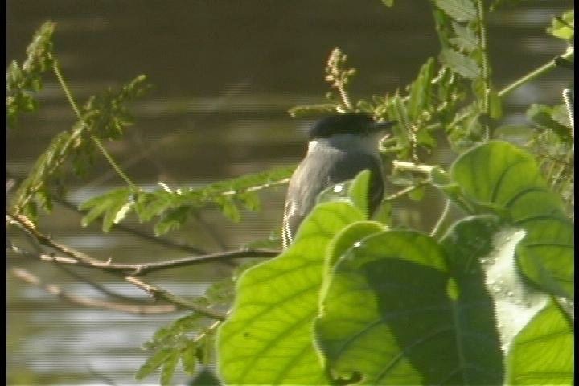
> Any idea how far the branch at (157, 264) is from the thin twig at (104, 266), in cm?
2.9 cm
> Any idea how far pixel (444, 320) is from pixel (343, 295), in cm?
2.9 cm
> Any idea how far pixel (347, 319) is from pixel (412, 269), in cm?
2.5 cm
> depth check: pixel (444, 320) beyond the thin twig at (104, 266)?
No
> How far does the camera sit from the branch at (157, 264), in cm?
87.8 cm
